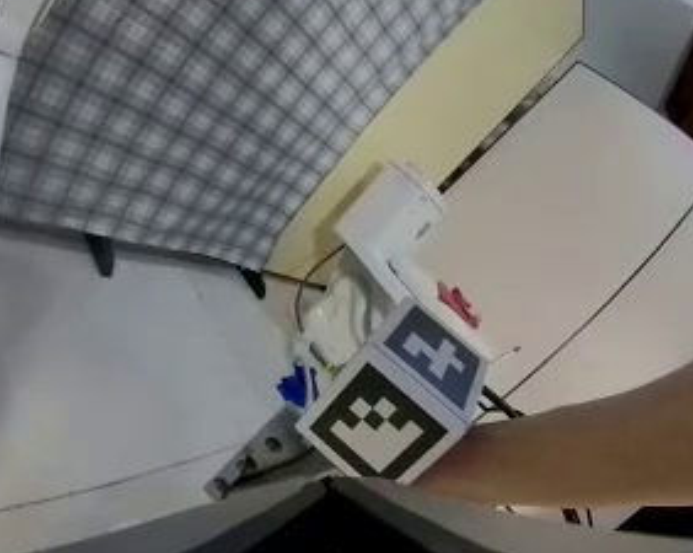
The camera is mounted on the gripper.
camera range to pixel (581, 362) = 1.41 m
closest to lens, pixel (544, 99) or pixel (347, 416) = pixel (347, 416)
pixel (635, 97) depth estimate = 1.48 m
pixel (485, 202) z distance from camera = 1.68 m
